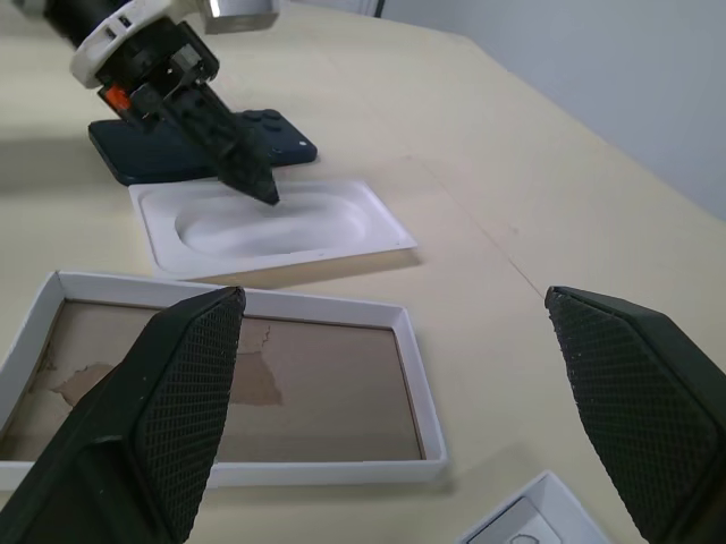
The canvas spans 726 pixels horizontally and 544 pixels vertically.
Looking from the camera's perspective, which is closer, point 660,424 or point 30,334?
point 660,424

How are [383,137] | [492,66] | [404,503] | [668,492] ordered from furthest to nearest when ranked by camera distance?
[492,66], [383,137], [404,503], [668,492]

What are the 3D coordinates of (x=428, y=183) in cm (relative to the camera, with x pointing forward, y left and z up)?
(39.2, -6.2, 7.7)

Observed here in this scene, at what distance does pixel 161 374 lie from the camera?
0.064 m

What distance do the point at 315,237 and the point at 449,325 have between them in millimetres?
104

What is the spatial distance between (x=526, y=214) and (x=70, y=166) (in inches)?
13.89

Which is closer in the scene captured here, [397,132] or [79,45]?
[79,45]

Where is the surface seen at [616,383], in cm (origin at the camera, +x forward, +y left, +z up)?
(7.6, -4.4, -1.9)

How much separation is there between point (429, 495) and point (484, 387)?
70 mm

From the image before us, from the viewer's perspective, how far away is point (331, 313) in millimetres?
242

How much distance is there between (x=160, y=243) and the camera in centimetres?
25.6

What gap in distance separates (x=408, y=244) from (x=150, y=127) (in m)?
0.183

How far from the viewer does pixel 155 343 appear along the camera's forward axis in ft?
0.228

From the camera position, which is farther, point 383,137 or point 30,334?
point 383,137

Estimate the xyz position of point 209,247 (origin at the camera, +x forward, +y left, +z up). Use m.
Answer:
(0.263, 0.087, 0.014)

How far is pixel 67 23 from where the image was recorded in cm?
23.3

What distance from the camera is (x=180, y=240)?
0.261m

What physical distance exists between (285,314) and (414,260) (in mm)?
107

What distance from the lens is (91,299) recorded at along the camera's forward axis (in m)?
0.217

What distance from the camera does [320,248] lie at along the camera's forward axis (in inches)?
11.32

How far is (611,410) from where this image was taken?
3.04 inches

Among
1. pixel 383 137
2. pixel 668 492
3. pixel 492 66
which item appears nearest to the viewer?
pixel 668 492

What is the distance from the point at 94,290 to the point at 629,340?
0.736ft
